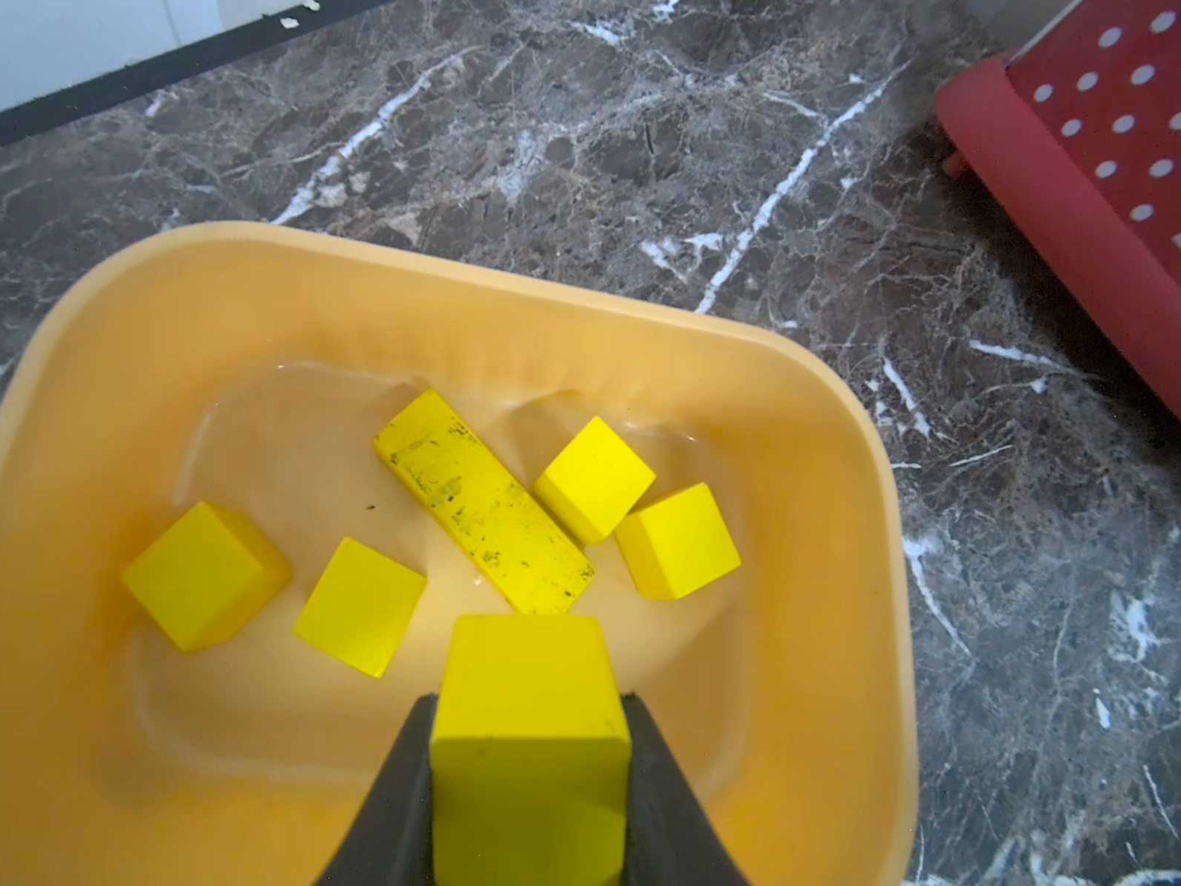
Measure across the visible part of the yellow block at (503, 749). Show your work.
True size ≈ 3.0 cm
Opposite edges: (430, 749), (631, 749)
Size in the image = 631 − 430 = 201 px
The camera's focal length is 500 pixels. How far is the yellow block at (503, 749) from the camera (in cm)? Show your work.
Depth = focal length × true size / size in the image = 500 × 3.0 / 201 = 7.5 cm
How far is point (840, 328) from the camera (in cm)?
24.7
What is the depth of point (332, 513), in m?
0.185
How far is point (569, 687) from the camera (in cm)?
8.4
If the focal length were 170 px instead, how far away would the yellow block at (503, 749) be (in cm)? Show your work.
Depth = focal length × true size / size in the image = 170 × 3.0 / 201 = 2.5 cm
